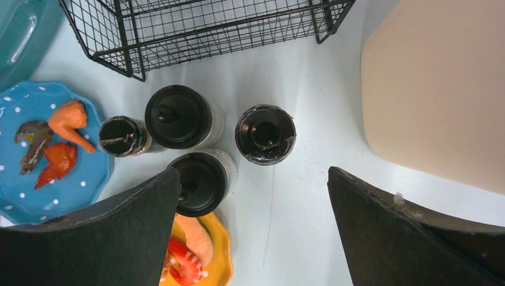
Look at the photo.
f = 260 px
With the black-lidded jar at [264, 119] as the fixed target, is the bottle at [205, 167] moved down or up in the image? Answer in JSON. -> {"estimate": "up"}
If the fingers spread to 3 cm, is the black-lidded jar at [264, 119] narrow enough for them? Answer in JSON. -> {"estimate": false}
